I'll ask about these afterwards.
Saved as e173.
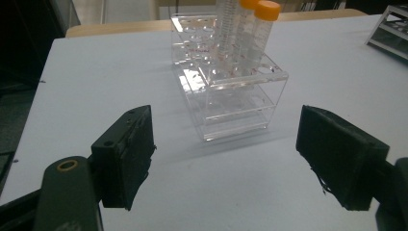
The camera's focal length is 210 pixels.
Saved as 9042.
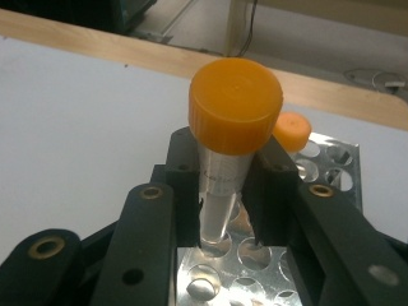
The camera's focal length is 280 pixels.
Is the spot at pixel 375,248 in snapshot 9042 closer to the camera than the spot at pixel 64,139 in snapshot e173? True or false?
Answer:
True.
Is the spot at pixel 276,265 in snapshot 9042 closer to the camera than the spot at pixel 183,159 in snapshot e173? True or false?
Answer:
True.
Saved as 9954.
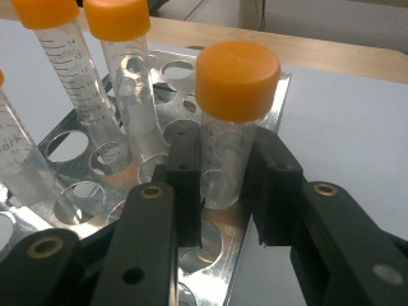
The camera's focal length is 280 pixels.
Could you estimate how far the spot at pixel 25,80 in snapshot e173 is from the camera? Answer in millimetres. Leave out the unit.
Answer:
1171
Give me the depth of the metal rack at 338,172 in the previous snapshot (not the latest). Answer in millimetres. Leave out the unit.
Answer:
199
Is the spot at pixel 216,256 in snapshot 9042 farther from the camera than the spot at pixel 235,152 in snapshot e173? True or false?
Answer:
False.
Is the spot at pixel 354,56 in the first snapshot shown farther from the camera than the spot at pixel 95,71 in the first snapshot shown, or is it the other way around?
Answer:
spot at pixel 354,56 in the first snapshot shown
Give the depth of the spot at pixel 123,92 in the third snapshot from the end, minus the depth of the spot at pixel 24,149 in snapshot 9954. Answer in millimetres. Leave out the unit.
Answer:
176
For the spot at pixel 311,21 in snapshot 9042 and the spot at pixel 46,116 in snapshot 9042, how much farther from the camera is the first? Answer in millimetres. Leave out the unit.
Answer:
1733
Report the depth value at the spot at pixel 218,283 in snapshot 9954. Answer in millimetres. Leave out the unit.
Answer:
86
